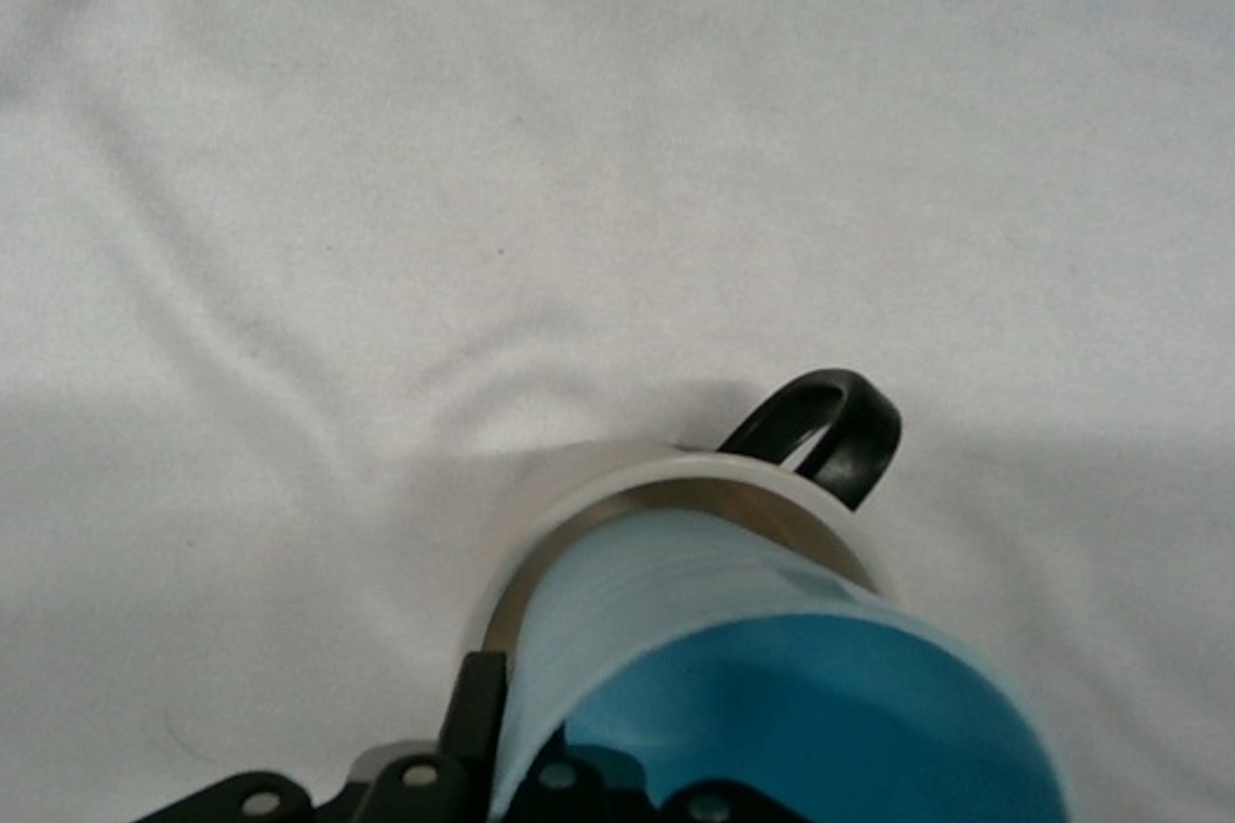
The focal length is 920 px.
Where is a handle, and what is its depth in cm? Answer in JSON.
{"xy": [826, 436], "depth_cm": 20.4}
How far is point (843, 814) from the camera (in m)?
0.161
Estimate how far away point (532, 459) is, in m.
0.257
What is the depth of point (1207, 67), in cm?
27.9
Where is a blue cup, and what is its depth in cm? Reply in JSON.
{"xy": [798, 734], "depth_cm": 17.3}
